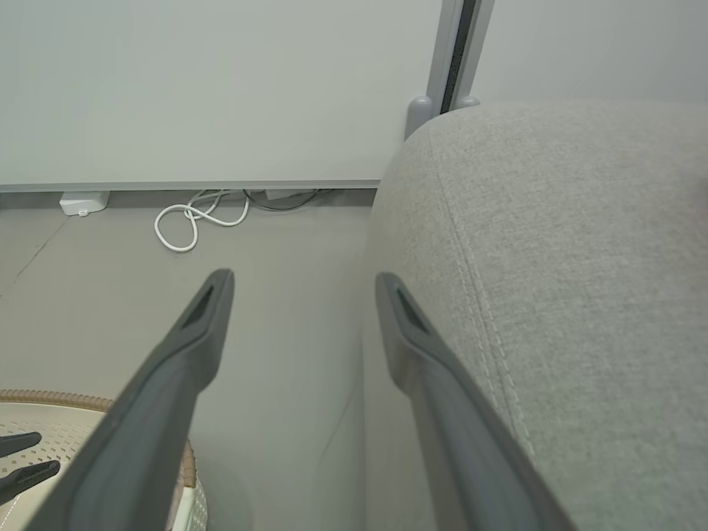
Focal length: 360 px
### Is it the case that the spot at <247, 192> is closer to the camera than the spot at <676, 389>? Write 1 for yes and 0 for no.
0

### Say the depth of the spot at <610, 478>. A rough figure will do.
approx. 5 inches

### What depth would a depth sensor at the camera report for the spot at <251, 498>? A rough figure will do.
approx. 16 inches

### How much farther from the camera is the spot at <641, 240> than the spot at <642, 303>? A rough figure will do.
approx. 1 inch

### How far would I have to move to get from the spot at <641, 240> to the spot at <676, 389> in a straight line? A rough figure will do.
approx. 3 inches

